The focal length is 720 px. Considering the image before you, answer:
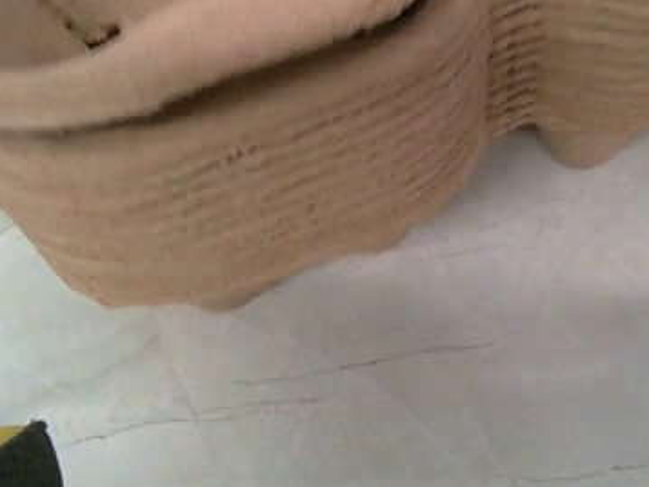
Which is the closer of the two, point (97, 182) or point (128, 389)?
point (97, 182)

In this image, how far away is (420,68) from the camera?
114 mm

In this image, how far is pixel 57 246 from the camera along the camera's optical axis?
131mm

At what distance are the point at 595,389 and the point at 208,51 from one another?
0.121 m

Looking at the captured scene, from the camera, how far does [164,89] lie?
99mm

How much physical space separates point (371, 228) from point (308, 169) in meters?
0.027

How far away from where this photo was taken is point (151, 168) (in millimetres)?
110

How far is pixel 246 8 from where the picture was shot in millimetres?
101

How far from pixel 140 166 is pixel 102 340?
0.098 metres

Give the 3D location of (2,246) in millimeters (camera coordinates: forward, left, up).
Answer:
(218, 93, 0)

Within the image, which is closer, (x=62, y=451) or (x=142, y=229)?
(x=142, y=229)

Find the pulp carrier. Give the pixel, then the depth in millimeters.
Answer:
(368, 79), 111 millimeters

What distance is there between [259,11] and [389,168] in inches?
1.65

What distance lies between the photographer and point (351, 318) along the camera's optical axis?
7.35 inches

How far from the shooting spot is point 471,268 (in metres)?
0.189

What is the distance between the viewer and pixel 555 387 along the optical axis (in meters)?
0.168

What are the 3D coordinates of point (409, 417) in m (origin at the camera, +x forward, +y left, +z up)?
(0.170, -0.020, -0.041)
